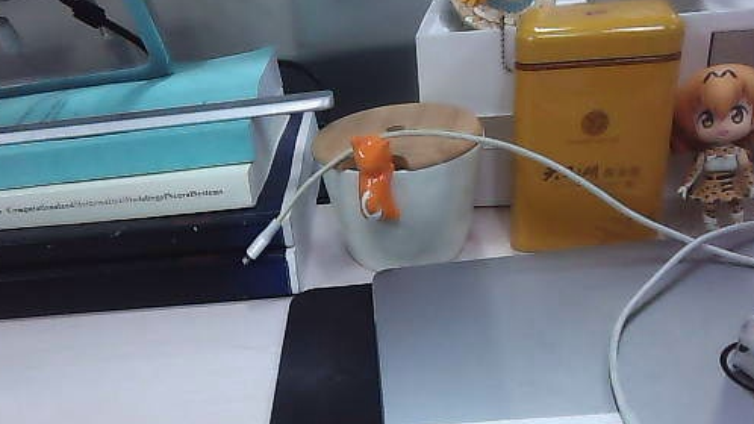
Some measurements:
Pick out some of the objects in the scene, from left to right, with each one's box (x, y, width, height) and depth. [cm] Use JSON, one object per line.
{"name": "white cup", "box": [324, 145, 156, 126], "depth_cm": 40.0}
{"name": "orange cat figurine", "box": [351, 136, 49, 85], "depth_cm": 37.1}

